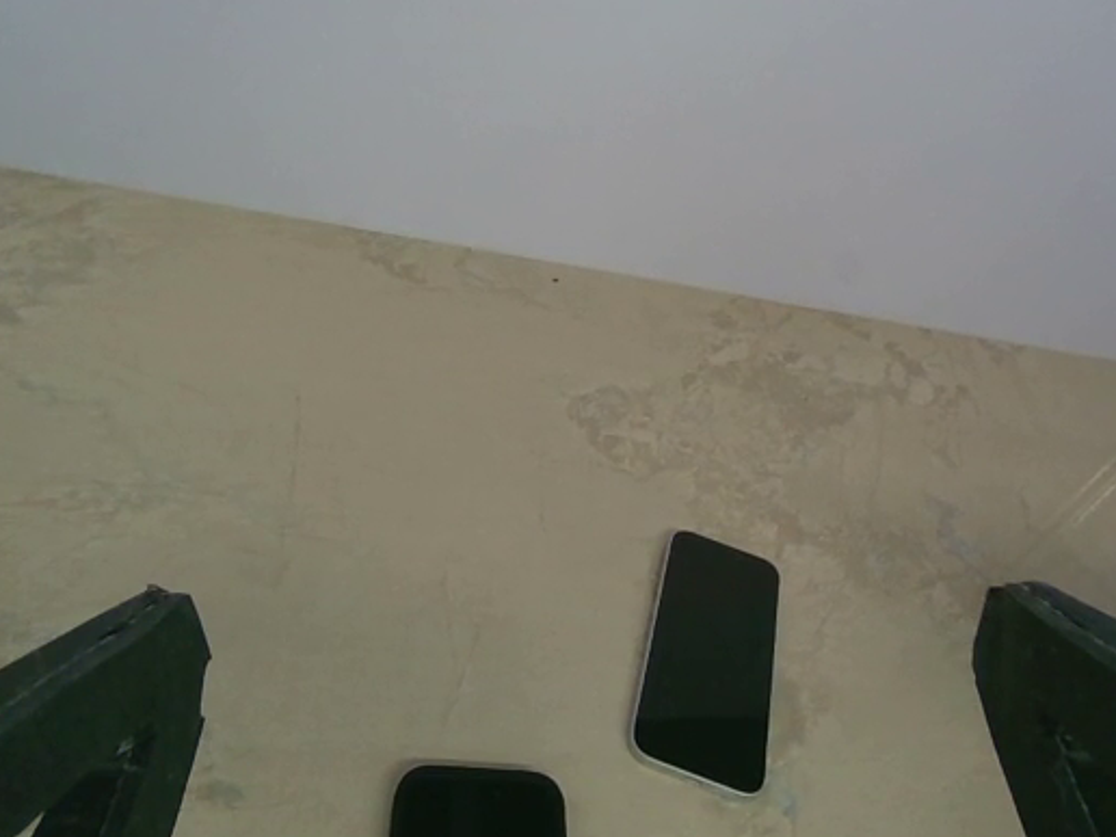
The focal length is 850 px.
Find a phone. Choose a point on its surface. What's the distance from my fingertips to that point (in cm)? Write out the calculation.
Where the fingertips would meet: at (589, 634), depth ≈ 9.5 cm
Phone: at (701, 712), depth ≈ 43.1 cm
Forward = object depth − fingertip depth = 43.1 − 9.5 = 33.6 cm
Right of the fingertips ≈ 6.2 cm
Down from the fingertips ≈ 15.9 cm
Total distance = √(forward² + right² + down²) = √(33.6² + 6.2² + 15.9²) = 37.7 cm
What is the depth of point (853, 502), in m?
0.595
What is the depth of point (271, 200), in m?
0.654
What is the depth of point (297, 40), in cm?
57.6
